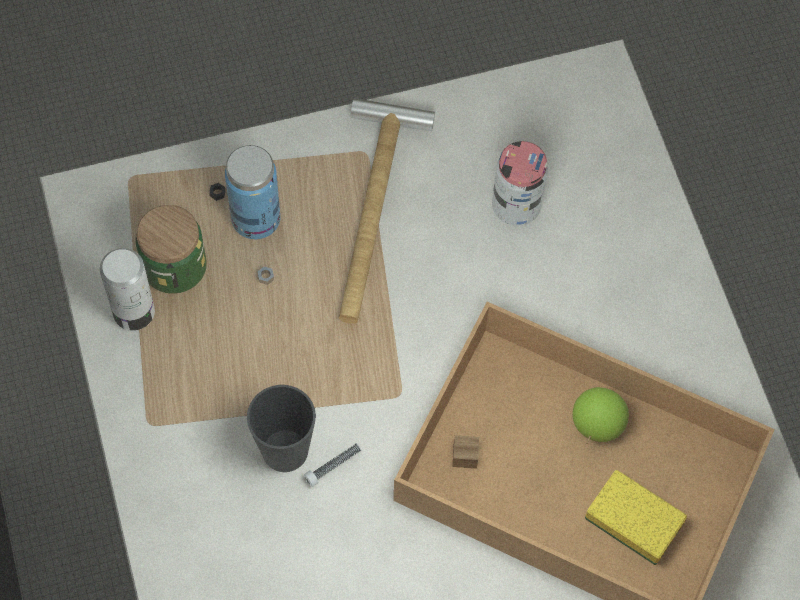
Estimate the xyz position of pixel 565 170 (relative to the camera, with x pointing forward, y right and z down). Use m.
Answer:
(2.385, 0.220, -0.172)

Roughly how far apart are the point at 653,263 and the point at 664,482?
301 millimetres

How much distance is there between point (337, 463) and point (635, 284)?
455 mm

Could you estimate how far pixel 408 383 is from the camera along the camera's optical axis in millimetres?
2250

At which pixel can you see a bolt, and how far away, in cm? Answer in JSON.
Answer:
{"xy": [331, 465], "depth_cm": 218.8}

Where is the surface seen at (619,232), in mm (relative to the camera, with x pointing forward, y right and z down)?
(2346, 287, -88)

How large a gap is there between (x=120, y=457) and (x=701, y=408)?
2.334ft

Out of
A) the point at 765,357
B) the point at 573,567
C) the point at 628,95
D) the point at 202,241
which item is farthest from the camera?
the point at 765,357

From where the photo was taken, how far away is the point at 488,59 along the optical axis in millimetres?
3555

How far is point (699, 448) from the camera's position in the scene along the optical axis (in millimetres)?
2216

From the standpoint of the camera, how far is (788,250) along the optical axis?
3383 mm

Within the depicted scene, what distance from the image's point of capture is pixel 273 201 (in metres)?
2.264

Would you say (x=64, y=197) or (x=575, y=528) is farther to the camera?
(x=64, y=197)

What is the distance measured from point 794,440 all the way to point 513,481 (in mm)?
1172

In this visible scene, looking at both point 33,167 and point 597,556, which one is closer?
point 597,556

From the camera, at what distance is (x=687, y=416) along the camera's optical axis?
7.283 feet

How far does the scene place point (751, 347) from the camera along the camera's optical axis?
3.295m

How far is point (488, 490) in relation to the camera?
86.13 inches
